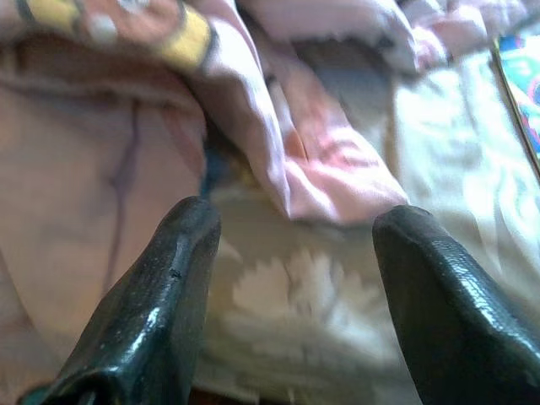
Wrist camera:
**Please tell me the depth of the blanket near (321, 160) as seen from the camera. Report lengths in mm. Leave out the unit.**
208

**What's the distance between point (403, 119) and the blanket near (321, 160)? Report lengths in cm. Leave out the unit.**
8.9

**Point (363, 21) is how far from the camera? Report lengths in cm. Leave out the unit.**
22.3

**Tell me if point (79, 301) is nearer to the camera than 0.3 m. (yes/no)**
Yes

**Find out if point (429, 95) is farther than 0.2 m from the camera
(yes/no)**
Yes

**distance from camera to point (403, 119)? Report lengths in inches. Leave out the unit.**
9.9

